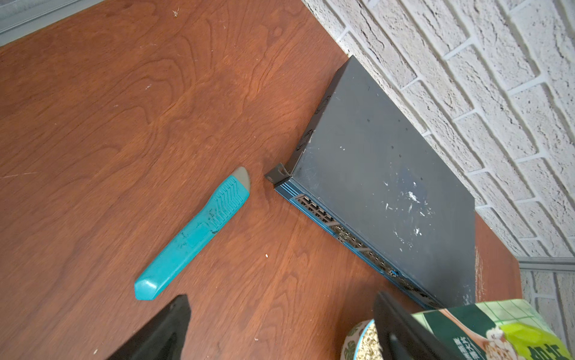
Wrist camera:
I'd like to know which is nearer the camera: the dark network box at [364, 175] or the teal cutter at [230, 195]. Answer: teal cutter
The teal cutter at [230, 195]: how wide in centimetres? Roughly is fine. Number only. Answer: 3
